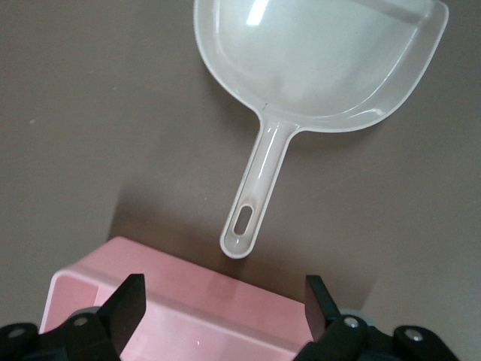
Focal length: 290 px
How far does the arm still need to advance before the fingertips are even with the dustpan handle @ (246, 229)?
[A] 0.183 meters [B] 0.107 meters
B
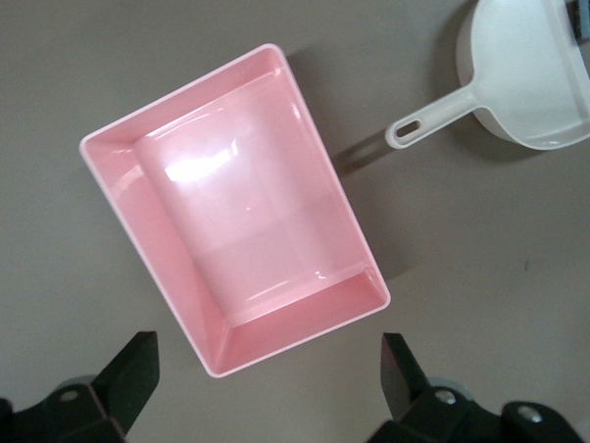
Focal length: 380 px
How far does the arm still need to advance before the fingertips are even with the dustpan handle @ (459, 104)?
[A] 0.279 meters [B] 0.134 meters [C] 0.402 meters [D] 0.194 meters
A
